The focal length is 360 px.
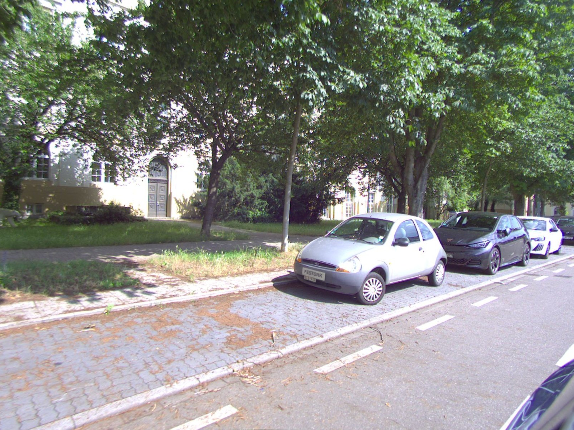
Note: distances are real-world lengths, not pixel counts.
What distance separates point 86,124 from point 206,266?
1303 centimetres

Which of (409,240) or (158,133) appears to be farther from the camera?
(158,133)

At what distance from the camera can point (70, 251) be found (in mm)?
8553

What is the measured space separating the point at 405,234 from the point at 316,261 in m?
2.14

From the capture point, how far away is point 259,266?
25.8 feet

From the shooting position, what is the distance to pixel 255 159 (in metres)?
16.5

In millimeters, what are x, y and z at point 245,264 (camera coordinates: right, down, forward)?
(-963, 1087, 8142)

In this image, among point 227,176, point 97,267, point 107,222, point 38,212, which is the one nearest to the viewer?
point 97,267

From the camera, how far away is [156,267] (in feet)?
23.9

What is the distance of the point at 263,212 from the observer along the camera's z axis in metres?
25.6

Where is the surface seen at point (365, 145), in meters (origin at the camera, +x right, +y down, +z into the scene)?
(4.28, -3.68, 19.94)

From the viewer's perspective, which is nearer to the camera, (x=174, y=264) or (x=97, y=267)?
(x=97, y=267)

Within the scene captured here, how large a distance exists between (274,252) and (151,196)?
1958 cm

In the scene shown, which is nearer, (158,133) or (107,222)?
(158,133)

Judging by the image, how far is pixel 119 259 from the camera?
8.01 meters

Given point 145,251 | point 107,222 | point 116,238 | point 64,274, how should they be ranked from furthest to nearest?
point 107,222 → point 116,238 → point 145,251 → point 64,274

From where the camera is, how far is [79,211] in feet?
60.0

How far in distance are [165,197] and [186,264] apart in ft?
69.2

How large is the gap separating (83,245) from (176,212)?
59.2 feet

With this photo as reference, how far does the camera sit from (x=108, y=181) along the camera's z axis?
26.9 meters

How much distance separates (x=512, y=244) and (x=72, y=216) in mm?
18453

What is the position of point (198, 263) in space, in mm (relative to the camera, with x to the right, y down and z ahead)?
(-1944, 1031, 7703)

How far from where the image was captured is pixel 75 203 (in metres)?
22.3
